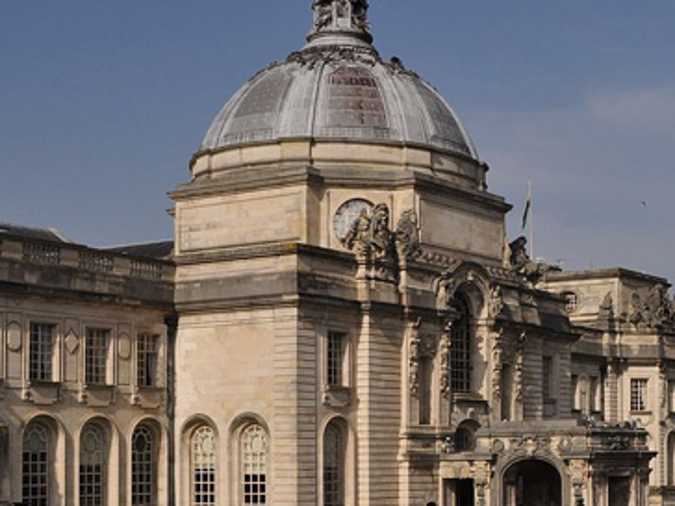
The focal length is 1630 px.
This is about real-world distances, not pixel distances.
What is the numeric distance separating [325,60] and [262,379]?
1818cm

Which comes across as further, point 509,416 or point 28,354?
point 509,416

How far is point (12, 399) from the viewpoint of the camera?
58.4 meters

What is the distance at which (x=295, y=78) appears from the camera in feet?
243

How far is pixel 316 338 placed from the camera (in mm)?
63256

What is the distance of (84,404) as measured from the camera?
202 ft

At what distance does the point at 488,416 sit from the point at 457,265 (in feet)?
22.4

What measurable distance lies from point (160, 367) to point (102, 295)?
476 centimetres

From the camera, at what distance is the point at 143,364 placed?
213 feet

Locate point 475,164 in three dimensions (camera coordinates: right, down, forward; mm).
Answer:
(6481, -4180, 76497)

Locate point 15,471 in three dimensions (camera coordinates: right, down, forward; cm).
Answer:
(-1137, 775, 5845)

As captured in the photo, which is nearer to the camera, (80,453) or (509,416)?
(80,453)

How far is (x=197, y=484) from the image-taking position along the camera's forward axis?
65042 mm

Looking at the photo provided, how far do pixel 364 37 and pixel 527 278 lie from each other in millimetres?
13988

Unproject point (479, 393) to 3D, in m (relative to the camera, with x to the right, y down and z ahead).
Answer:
(6.21, 6.18, 71.34)

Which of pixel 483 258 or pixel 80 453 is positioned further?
pixel 483 258

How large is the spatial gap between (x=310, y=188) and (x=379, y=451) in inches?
456

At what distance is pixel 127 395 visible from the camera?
63711mm

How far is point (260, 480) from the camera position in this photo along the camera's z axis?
63.0 metres

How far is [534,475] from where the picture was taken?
70124mm

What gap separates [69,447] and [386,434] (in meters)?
13.1
